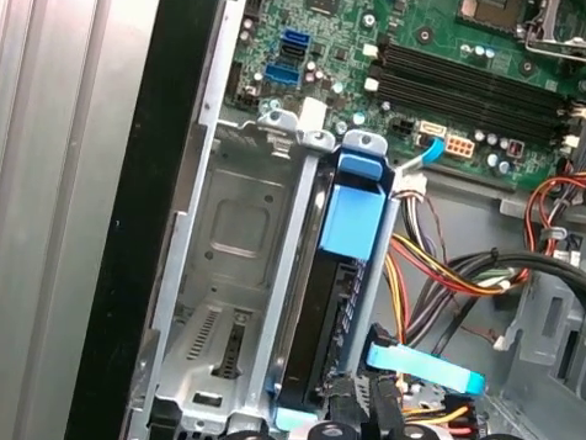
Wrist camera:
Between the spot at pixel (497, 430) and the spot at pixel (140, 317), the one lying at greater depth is the spot at pixel (497, 430).
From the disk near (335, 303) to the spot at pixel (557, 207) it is 21.5 cm.
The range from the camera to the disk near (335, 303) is 20.3 cm.
